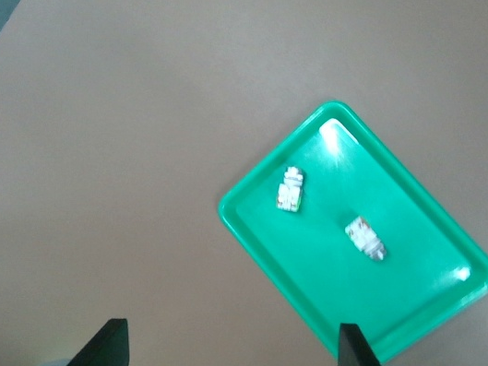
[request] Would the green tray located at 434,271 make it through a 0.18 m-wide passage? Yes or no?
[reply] No.
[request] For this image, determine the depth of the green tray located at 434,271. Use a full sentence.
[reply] The green tray located at 434,271 is at a depth of 0.508 m.
